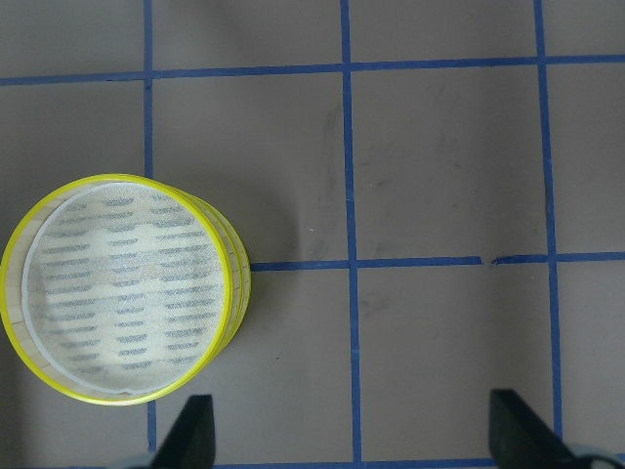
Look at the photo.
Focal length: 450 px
Depth estimate for the surface at (64,221), please. Give it in centimeters. Just the number.
=> 45.3
Please determine how far apart the surface at (501,244) and the surface at (50,122) are. Give it in centimeters. Just the number.
=> 56.4
Is it the case that the surface at (86,229) lies farther from the camera than the surface at (473,302)? Answer yes or no.
=> no
Estimate the distance from the camera to the surface at (460,206). Give it in centimeters. Just the number.
=> 53.8
Does the surface at (50,122) lie beyond 70 centimeters of the camera? Answer yes or no.
=> no
Determine whether the surface at (501,244) is positioned at a distance of less than 28 centimeters from the camera. Answer yes or no.
=> no
